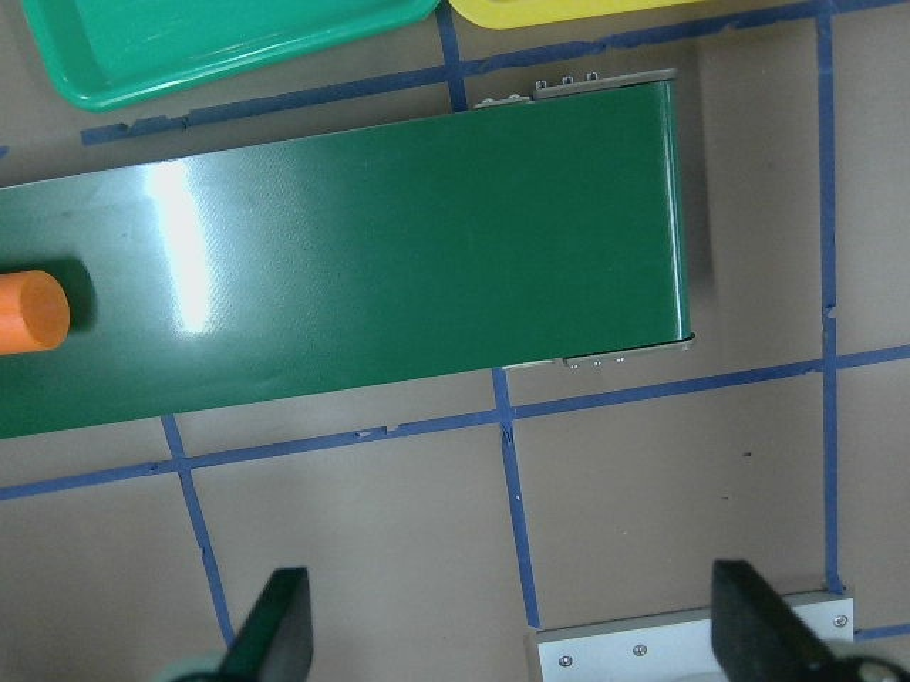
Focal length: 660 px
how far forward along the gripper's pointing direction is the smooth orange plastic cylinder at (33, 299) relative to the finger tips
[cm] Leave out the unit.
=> 21.4
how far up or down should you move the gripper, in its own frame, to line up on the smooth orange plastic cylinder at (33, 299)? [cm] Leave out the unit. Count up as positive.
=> 5.8
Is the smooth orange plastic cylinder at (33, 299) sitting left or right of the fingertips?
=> left
